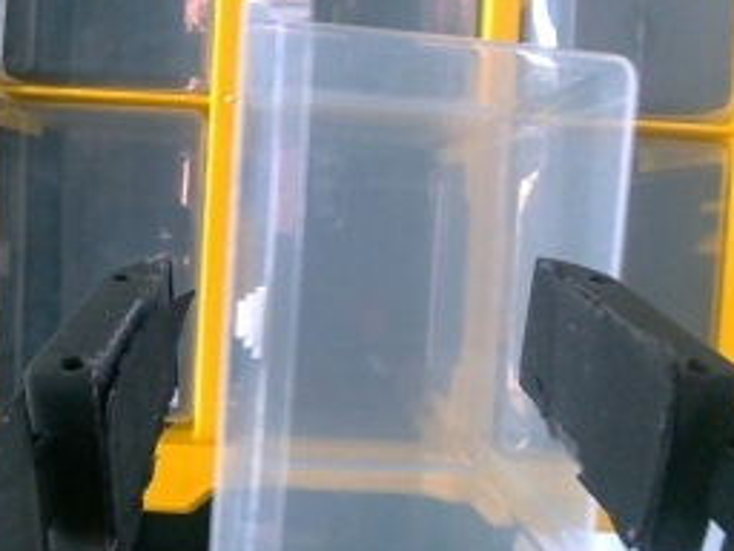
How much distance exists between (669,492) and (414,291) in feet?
0.36

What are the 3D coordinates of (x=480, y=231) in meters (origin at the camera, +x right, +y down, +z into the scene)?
(0.031, -0.013, 0.181)

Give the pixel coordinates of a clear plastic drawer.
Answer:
(420,319)

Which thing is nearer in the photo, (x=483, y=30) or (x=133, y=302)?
(x=133, y=302)

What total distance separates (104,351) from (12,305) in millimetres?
173

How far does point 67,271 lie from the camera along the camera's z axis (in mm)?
221

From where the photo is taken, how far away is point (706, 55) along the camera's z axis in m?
0.24

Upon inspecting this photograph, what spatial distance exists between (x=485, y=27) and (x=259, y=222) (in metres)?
0.15

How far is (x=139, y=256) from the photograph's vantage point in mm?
225

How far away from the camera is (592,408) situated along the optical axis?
0.09 m

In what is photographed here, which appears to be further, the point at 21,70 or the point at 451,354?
the point at 21,70

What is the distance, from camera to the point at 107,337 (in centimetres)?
7.4

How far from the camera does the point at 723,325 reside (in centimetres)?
24.3

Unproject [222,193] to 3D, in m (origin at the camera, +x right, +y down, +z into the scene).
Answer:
(-0.051, -0.029, 0.214)

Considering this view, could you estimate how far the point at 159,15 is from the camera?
0.22m

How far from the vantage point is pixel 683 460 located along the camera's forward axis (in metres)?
0.08

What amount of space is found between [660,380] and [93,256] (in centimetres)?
20.0

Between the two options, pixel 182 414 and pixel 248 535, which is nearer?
pixel 248 535
